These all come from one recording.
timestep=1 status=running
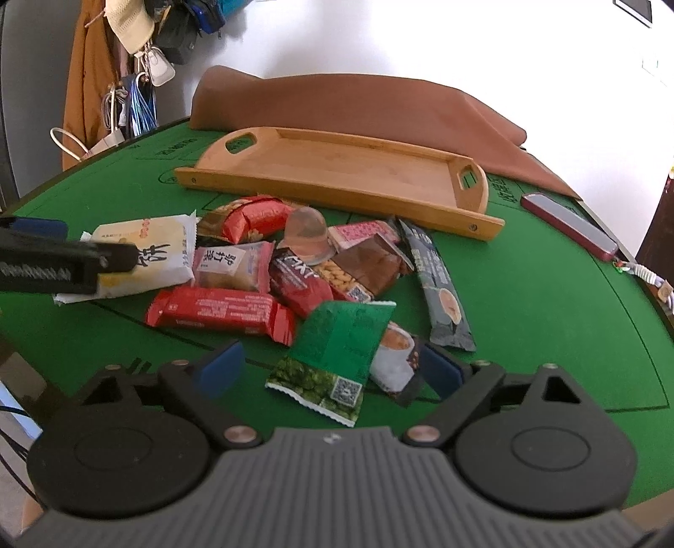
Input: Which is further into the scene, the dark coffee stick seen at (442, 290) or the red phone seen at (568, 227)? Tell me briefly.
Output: Probably the red phone.
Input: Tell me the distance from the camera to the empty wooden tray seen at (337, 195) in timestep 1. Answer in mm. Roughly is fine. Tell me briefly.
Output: 312 mm.
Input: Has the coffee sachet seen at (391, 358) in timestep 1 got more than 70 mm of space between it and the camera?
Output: yes
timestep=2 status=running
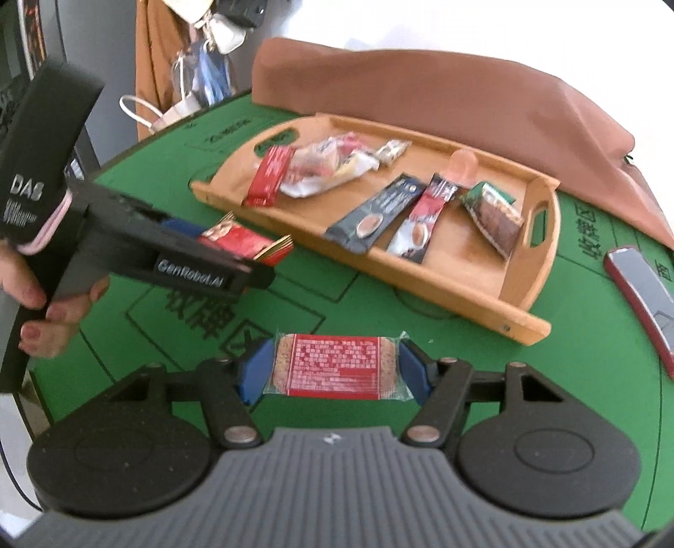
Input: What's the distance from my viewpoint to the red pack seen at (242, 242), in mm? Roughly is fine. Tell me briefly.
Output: Roughly 221 mm.
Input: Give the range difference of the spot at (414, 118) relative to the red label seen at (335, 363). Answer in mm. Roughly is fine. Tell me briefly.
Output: 302 mm farther.
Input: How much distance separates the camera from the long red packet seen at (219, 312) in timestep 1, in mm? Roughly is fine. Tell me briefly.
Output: 182 mm from the camera.
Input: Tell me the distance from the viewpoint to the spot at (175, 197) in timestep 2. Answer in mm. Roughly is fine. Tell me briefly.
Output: Roughly 375 mm.
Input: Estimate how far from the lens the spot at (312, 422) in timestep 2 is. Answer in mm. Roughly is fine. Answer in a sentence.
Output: The depth is 177 mm.
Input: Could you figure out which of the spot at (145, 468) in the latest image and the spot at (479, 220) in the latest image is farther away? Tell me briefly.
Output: The spot at (479, 220) in the latest image, I'd say.
